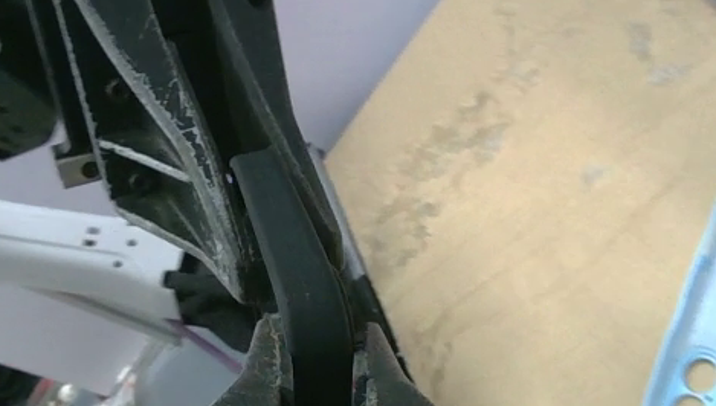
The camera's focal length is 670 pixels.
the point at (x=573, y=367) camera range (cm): 35.4
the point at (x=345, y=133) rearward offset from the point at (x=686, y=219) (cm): 38.6
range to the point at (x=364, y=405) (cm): 9.3
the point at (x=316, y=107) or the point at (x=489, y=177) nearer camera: point at (x=489, y=177)
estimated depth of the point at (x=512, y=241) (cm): 43.8
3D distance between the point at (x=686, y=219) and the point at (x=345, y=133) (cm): 43.4
